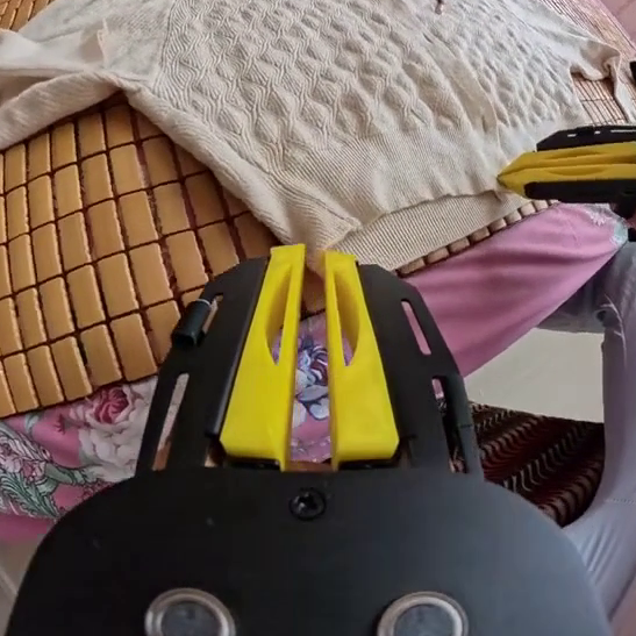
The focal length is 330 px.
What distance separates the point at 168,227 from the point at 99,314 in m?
0.082

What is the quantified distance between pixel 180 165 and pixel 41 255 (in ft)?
0.440

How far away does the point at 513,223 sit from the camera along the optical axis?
282 millimetres

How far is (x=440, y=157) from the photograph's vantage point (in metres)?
0.260

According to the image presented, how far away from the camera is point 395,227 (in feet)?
0.835

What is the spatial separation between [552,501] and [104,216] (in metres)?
0.549

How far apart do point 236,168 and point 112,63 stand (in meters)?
0.177

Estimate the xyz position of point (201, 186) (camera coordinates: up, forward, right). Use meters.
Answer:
(0.097, 0.226, -0.090)

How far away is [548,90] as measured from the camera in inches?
11.87

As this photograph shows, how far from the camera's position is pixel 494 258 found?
0.892ft

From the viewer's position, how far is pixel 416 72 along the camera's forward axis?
10.25 inches

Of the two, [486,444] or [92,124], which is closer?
[92,124]

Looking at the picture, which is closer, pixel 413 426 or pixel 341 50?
pixel 413 426

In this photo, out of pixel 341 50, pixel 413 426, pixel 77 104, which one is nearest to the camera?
pixel 413 426

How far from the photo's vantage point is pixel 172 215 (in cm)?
22.1

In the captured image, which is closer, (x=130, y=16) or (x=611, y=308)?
(x=130, y=16)

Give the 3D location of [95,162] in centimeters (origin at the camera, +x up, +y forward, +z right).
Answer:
(11.6, 20.7, -18.2)

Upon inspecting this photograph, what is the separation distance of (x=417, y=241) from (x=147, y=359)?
22.8 cm

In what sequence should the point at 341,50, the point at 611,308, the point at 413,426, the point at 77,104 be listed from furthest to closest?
the point at 611,308 → the point at 341,50 → the point at 77,104 → the point at 413,426

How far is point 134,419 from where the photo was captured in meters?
0.207

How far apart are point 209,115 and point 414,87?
201 mm

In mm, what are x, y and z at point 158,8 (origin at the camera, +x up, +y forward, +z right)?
(315, 215, -176)

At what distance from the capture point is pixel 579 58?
13.24 inches
